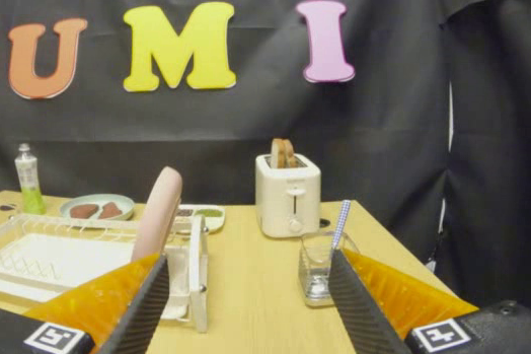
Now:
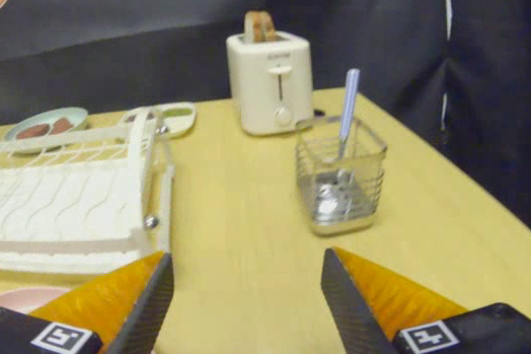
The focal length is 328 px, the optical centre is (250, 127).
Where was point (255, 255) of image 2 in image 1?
[264, 319]
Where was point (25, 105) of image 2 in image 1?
[76, 184]
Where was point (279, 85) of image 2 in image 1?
[294, 203]
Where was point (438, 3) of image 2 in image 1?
[442, 119]
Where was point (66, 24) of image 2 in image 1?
[119, 121]
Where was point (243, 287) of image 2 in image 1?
[253, 338]
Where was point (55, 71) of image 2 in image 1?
[104, 159]
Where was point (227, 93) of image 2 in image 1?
[251, 201]
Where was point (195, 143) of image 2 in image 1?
[223, 238]
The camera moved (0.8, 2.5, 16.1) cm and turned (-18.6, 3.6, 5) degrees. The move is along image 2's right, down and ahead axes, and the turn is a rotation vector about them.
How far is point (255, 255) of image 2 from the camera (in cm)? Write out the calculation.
In image 1: (264, 319)
Lens distortion: too large to triangulate
Depth ≈ 30.1 cm
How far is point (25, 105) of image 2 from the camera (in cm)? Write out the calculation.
In image 1: (76, 184)
Lens distortion: too large to triangulate
Depth ≈ 78.4 cm
